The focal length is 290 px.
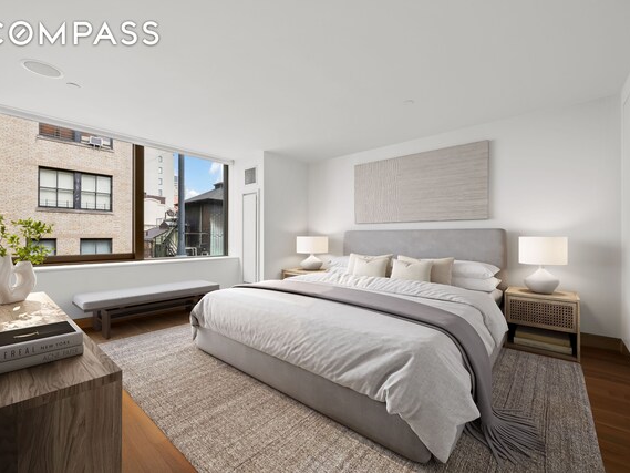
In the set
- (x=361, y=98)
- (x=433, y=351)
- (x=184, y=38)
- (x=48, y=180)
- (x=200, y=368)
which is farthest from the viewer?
(x=48, y=180)

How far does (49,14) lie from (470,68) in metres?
2.95

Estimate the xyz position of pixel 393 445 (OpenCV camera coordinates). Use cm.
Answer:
(40, 107, 149)

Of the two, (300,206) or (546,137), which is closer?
(546,137)

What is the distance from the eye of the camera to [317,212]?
5.15 m

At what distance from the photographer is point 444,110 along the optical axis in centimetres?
311

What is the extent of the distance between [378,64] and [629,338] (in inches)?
125

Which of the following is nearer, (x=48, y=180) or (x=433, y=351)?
(x=433, y=351)

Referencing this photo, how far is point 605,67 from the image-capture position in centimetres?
234

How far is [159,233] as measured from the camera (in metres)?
4.51

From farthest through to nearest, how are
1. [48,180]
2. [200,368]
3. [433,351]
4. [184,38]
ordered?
[48,180], [200,368], [184,38], [433,351]

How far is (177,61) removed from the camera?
2262mm

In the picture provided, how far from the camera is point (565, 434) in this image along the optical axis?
5.36 ft

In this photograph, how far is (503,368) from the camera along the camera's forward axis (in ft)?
8.02

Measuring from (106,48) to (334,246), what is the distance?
3.66 metres

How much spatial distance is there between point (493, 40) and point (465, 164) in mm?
1694

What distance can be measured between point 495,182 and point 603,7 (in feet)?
6.05

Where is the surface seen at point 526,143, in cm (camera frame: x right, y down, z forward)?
(232, -102, 321)

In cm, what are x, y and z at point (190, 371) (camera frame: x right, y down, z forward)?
(-101, 110, 237)

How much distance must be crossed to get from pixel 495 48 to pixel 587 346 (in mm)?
2935

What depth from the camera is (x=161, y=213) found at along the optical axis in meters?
4.50

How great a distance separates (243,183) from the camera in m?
5.00

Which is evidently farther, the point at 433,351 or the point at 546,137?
the point at 546,137
